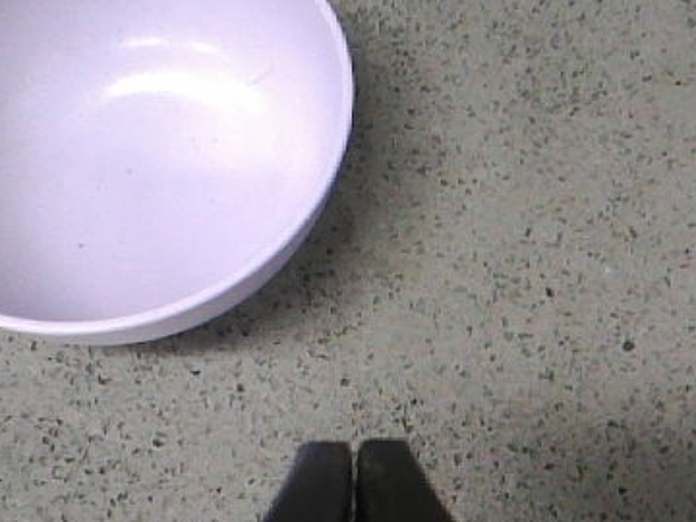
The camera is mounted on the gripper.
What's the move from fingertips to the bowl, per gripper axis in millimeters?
It's 80 mm left, 8 mm up and 202 mm forward.

